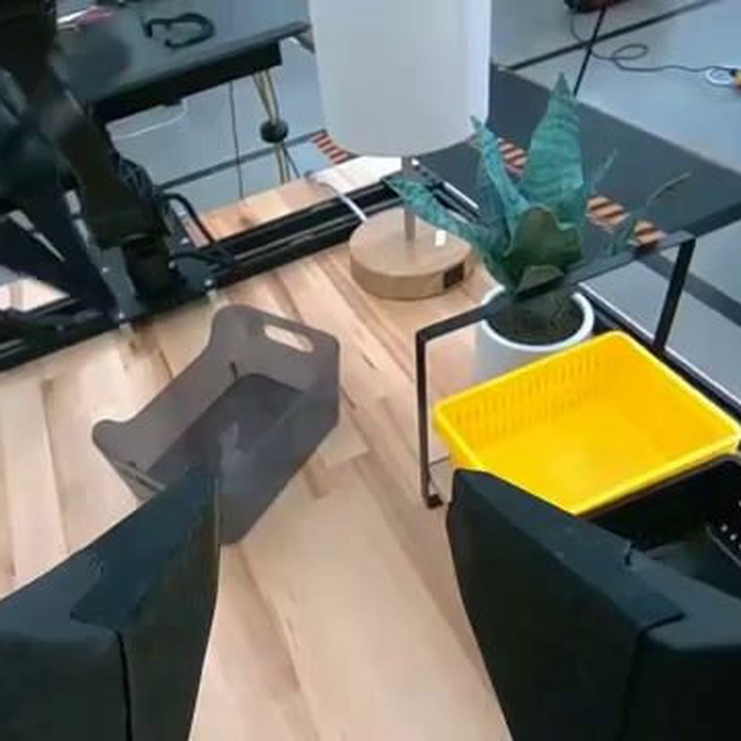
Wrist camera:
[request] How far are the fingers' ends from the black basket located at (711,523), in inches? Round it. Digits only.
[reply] 16
